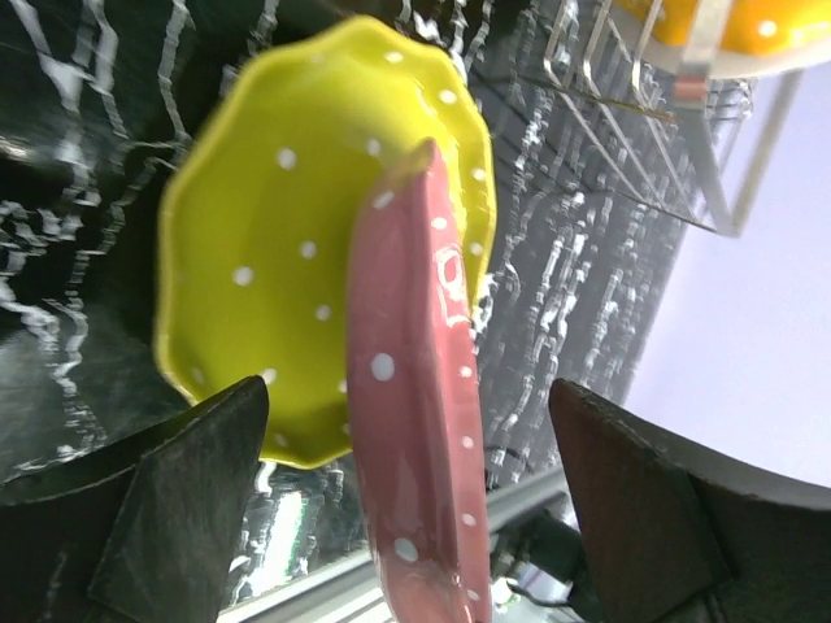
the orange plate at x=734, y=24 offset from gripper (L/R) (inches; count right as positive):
+5.8
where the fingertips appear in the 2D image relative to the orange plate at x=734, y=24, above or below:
below
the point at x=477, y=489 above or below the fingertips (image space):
below
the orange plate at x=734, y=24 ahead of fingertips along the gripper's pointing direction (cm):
17.4
